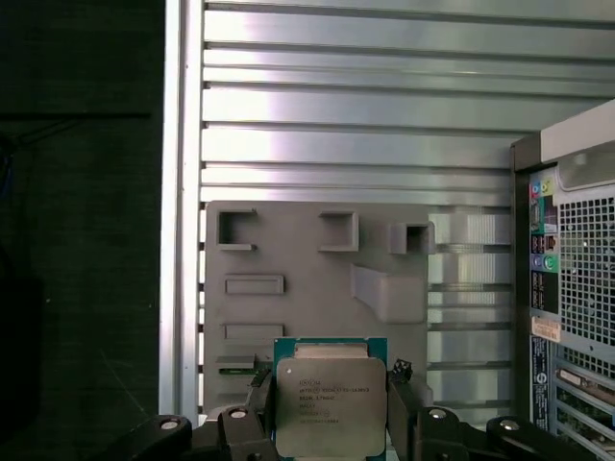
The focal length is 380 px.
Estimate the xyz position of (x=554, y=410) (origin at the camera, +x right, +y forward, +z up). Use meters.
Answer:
(0.241, 0.365, -0.170)

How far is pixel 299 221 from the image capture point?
371 millimetres

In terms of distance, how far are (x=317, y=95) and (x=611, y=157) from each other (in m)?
0.252

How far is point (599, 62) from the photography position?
39.7 centimetres

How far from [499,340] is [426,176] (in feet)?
0.605

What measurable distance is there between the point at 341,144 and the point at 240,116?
10.4cm

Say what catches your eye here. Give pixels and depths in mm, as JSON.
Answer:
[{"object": "grey fixture", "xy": [317, 279], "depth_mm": 371}, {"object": "cpu", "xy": [329, 406], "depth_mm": 146}]

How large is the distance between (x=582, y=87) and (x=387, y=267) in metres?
0.282

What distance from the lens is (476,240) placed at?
1.273ft

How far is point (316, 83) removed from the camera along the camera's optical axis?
381 millimetres

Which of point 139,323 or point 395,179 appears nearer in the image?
point 395,179

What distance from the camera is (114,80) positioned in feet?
3.908

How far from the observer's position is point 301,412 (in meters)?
0.146

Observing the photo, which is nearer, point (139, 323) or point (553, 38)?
point (553, 38)

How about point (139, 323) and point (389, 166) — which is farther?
point (139, 323)

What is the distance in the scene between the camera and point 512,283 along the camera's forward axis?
375mm

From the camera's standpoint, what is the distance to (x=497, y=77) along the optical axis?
1.284 feet

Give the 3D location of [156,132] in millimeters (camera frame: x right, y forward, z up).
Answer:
(-472, 1193, 326)
